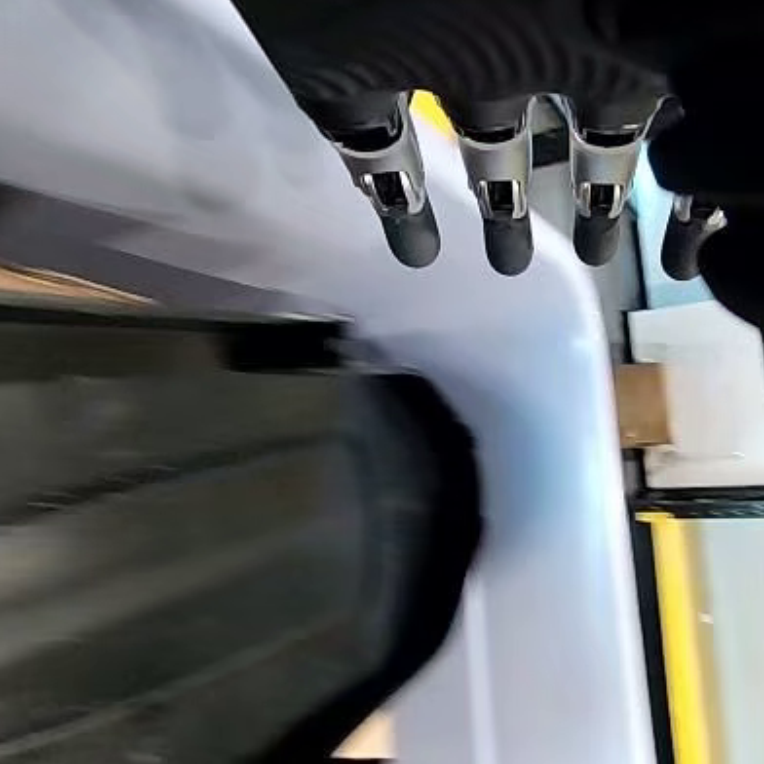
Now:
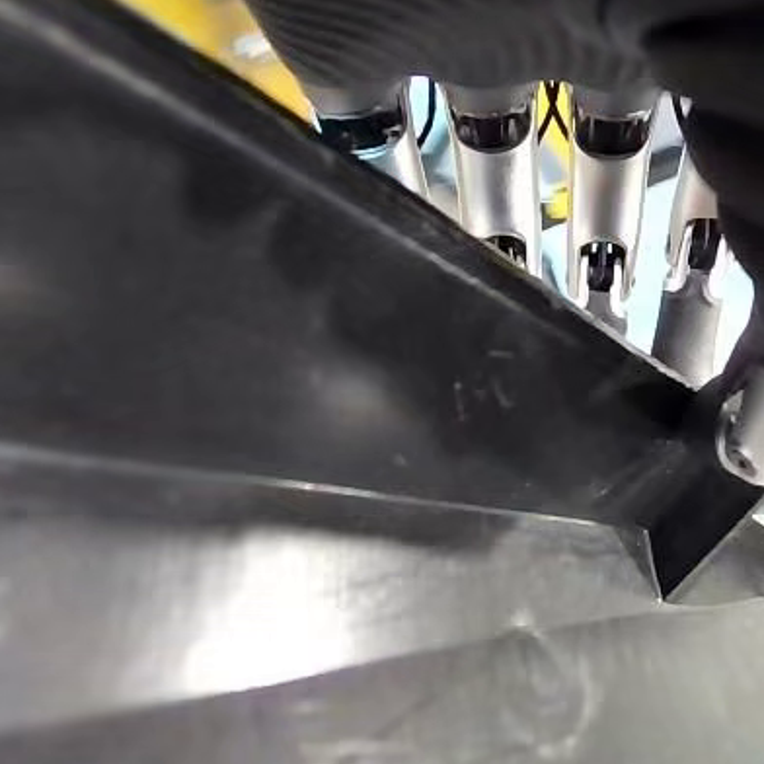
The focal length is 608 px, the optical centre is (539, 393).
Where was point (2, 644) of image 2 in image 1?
out of view
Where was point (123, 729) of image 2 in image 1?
out of view
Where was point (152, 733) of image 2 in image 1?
out of view
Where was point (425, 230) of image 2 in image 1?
moved
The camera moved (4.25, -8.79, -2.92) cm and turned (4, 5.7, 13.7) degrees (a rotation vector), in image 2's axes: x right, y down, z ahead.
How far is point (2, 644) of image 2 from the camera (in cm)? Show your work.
In image 1: out of view, so can't triangulate
Depth: about 6.2 cm
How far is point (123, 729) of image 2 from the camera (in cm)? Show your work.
In image 1: out of view, so can't triangulate
Depth: about 6.3 cm
